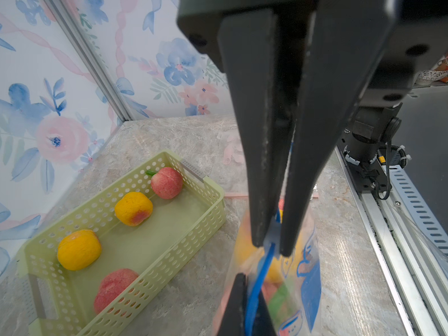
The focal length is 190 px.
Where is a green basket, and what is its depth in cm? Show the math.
Location: (153, 248)
Edges: (85, 202), (151, 299)
Span in the image = sqrt((151 - 85)^2 + (299 - 202)^2) = 117 px
True span ≈ 21.7 cm
Depth = focal length * true span / span in the image = 190 * 21.7 / 117 = 35.2 cm
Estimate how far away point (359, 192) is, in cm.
39.7
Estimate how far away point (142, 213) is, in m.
0.396
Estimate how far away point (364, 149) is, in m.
0.413
